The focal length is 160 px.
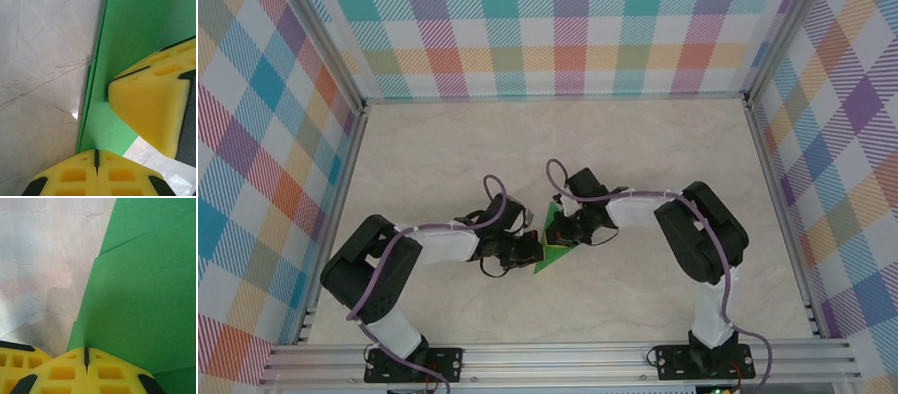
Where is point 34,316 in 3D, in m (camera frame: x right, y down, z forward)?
(-0.053, 0.017, 0.128)

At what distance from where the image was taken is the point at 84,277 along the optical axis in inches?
3.18

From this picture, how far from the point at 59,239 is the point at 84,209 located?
0.023m

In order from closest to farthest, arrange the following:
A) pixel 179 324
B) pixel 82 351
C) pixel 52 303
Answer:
1. pixel 179 324
2. pixel 82 351
3. pixel 52 303

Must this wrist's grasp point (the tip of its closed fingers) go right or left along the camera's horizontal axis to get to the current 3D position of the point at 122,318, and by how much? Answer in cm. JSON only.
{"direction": "right", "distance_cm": 1.7}

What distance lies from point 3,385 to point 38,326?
0.166 feet

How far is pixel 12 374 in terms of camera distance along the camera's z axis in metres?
0.094

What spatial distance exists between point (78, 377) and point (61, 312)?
49mm

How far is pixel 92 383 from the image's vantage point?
0.188 ft

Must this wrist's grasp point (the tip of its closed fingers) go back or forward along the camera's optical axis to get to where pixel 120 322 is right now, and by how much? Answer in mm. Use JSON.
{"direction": "back", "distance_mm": 21}

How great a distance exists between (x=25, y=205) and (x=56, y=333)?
0.085 meters

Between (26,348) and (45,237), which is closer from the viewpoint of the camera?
(45,237)

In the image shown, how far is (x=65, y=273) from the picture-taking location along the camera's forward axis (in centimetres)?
8.9

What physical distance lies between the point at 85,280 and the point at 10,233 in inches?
3.13

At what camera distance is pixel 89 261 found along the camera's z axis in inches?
2.98

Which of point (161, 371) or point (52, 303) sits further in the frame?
point (52, 303)

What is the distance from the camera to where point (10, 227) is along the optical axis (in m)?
0.112

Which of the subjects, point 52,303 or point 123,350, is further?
point 52,303

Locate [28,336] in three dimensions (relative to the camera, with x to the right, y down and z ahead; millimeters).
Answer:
(-68, 39, 149)

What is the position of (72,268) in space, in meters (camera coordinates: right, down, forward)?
(-0.014, -0.015, 0.084)

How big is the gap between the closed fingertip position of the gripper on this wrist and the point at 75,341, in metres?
0.012

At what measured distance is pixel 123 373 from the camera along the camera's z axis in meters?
0.067

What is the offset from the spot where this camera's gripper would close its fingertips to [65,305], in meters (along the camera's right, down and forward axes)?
(-0.014, -0.030, 0.005)

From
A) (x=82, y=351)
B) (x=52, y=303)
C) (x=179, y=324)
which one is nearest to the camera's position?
(x=179, y=324)

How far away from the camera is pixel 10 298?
0.150 m

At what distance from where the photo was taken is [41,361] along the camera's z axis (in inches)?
4.51

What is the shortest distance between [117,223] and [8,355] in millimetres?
106
